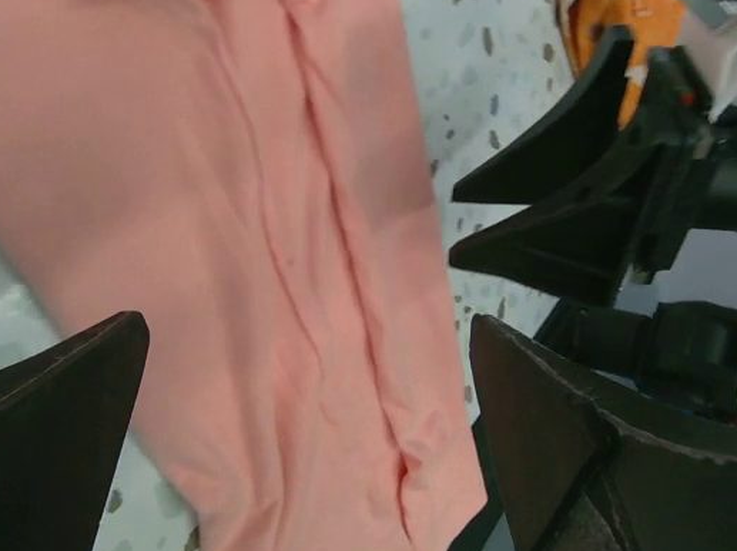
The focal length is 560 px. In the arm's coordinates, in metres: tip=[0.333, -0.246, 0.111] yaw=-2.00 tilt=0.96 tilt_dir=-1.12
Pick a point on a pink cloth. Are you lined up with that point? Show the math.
Pink cloth: pixel (154, 77)
Spot straight below the gripper: (141, 262)
Offset right in the picture ≈ 0.007 m
Offset up in the picture ≈ 0.073 m
Picture right, in the arm's axes = (cos(yaw), sin(yaw)) = (cos(-2.00), sin(-2.00)) = (-0.416, -0.909)
Picture up, in the arm's axes = (-sin(yaw), cos(yaw)) = (0.909, -0.416)
Move = offset right × picture right + offset up × picture up = 0.007 × (-0.416, -0.909) + 0.073 × (0.909, -0.416) = (0.063, -0.037) m
New position = tip + move = (0.333, -0.246) + (0.063, -0.037) = (0.396, -0.283) m
Length of the move = √(0.063² + (-0.037)²) = 0.073 m
Lined up (within 0.02 m)? 0.073 ≥ 0.02, so no
